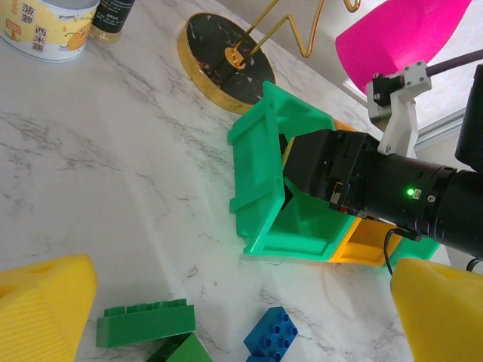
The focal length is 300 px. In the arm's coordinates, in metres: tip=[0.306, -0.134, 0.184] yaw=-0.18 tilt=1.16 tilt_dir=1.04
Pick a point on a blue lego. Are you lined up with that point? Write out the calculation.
Blue lego: pixel (272, 335)
Spot straight below the gripper: (106, 309)
Offset right in the image ≈ 0.153 m
Offset up in the image ≈ -0.011 m
Image right, in the arm's axes = (cos(yaw), sin(yaw)) = (cos(-0.18), sin(-0.18)) = (0.984, -0.179)
Image up, in the arm's axes = (-sin(yaw), cos(yaw)) = (0.179, 0.984)
Move = offset right × image right + offset up × image up = 0.153 × (0.984, -0.179) + (-0.011) × (0.179, 0.984) = (0.149, -0.038) m
Goal = tip + move = (0.306, -0.134) + (0.149, -0.038) = (0.455, -0.172) m
Length of the move = √(0.149² + (-0.038)²) = 0.154 m
Lined up (within 0.02 m)? 0.154 ≥ 0.02, so no
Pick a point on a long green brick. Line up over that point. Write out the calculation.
Long green brick: pixel (136, 323)
Spot straight below the gripper: (106, 309)
Offset right in the image ≈ 0.020 m
Offset up in the image ≈ -0.009 m
Image right, in the arm's axes = (cos(yaw), sin(yaw)) = (cos(-0.18), sin(-0.18)) = (0.984, -0.179)
Image up, in the arm's axes = (-sin(yaw), cos(yaw)) = (0.179, 0.984)
Move = offset right × image right + offset up × image up = 0.020 × (0.984, -0.179) + (-0.009) × (0.179, 0.984) = (0.018, -0.012) m
Goal = tip + move = (0.306, -0.134) + (0.018, -0.012) = (0.324, -0.146) m
Length of the move = √(0.018² + (-0.012)²) = 0.022 m
Lined up already (within 0.02 m)? 0.022 ≥ 0.02, so no
